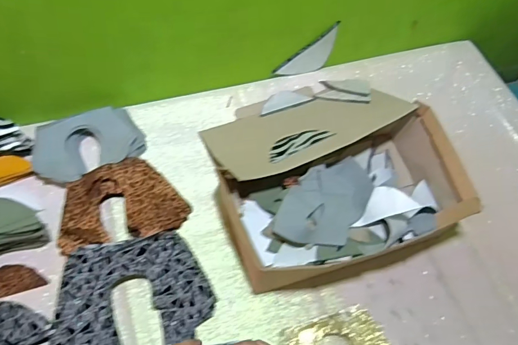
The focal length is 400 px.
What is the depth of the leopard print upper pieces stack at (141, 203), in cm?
61.0
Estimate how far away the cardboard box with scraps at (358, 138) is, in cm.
63.6
